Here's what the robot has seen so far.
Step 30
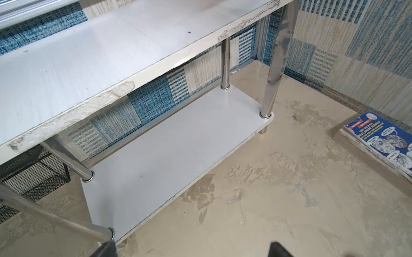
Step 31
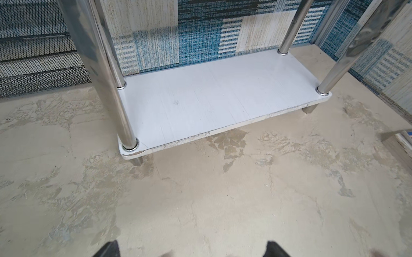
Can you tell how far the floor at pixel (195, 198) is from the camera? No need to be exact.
That's 35 centimetres.

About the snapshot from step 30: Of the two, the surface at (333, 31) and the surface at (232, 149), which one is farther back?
the surface at (333, 31)

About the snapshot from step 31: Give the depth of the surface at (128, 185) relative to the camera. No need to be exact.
Maybe 34 centimetres.

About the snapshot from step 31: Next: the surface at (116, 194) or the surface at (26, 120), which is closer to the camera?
The surface at (116, 194).

